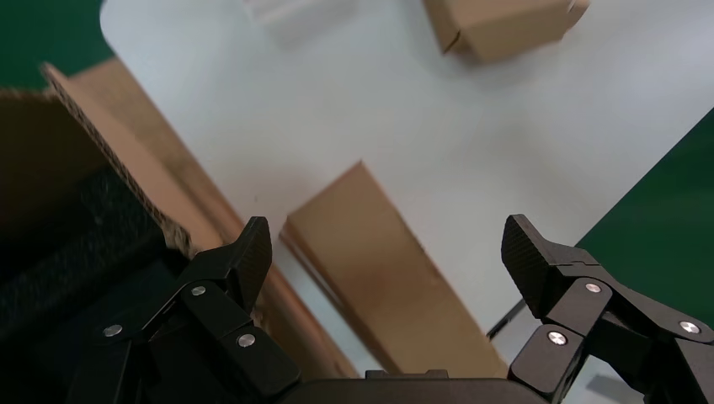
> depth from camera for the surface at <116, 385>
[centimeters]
7.4 centimeters.
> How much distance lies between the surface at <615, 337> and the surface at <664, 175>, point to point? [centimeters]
152.9 centimeters.
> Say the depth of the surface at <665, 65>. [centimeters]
56.4 centimeters.
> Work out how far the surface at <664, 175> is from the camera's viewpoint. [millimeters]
1255 millimeters.
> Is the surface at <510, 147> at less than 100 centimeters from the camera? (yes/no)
Yes.
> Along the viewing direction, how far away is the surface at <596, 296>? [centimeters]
10.1 centimeters.
